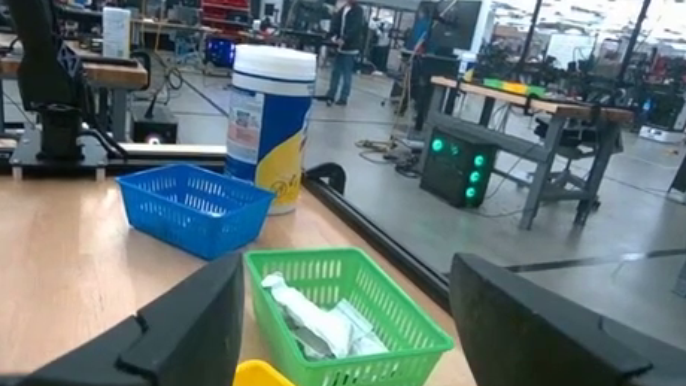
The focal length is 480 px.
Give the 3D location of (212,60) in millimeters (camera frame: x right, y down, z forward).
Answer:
(-1105, -1121, 4027)

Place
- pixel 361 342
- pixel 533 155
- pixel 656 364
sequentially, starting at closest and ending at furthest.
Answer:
pixel 656 364, pixel 361 342, pixel 533 155

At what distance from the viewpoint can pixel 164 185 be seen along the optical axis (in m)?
0.619

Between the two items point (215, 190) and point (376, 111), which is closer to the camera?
point (215, 190)

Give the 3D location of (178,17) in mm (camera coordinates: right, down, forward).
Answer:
(-1299, -1386, 3725)

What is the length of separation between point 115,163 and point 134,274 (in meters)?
0.302

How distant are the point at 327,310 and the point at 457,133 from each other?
284.3 cm

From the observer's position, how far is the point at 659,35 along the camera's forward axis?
432.7cm

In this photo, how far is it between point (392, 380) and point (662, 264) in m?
3.004

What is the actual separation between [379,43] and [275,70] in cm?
411.1

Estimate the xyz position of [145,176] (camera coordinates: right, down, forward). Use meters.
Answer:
(-0.249, -0.021, 0.590)

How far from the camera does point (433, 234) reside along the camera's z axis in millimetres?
2627

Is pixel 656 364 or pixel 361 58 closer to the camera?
pixel 656 364

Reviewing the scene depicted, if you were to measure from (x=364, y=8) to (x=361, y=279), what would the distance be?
13.846 ft

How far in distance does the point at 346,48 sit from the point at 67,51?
3911 millimetres

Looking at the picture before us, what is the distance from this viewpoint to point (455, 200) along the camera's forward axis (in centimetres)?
316.9

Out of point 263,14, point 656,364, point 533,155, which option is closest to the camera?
point 656,364

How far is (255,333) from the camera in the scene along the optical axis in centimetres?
41.4

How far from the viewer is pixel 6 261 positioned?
0.437 metres

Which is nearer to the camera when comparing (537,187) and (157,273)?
(157,273)

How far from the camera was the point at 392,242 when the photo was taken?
2.056ft

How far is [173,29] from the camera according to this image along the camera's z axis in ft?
11.761

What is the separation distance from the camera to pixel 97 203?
1.948 ft
